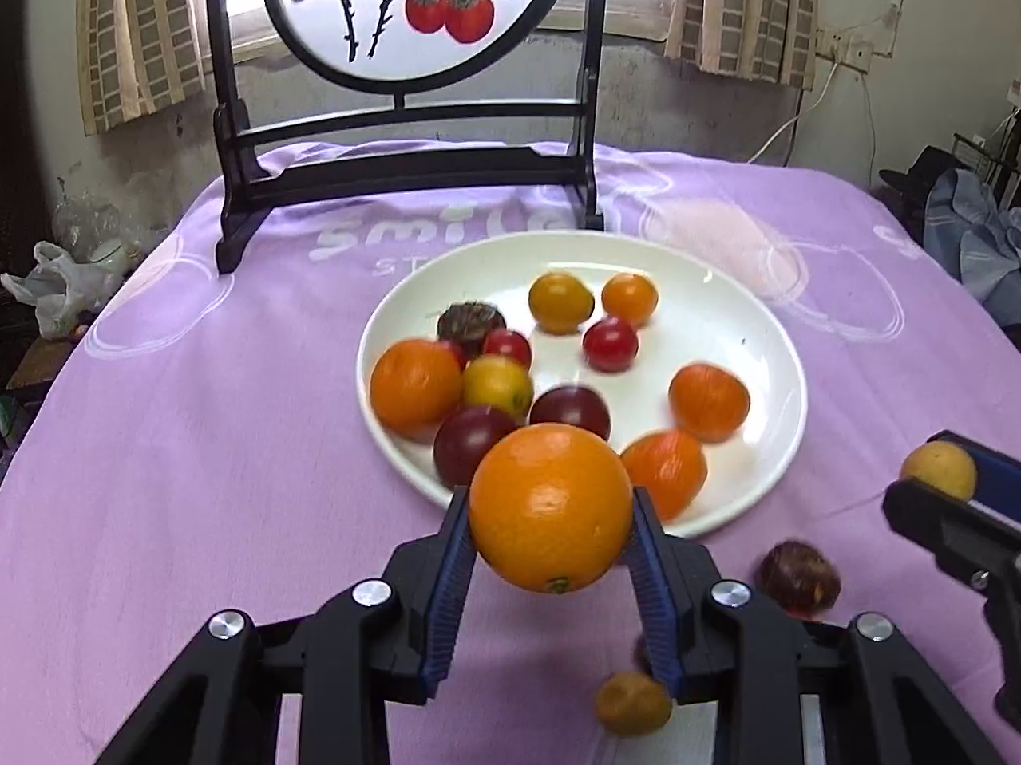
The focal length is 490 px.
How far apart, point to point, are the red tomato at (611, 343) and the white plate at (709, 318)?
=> Best guess: 92 millimeters.
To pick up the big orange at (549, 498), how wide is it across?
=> Something like 35 millimeters.
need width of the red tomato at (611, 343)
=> Around 32 millimeters, I'd say.
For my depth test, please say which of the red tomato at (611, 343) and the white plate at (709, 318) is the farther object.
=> The white plate sits farther back.
